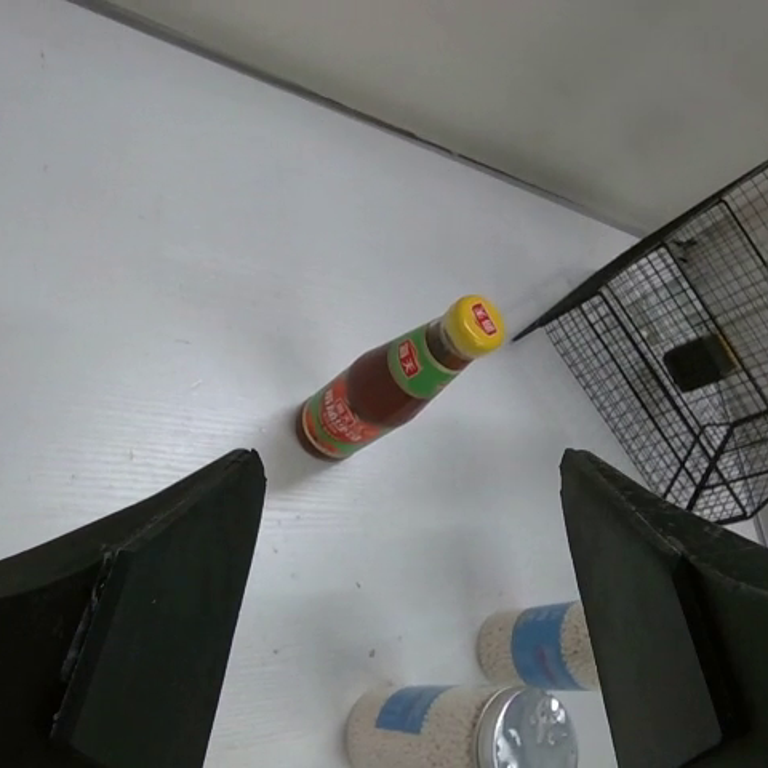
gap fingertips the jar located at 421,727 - 25.7 cm
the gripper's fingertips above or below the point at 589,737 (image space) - above
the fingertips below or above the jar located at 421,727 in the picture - above
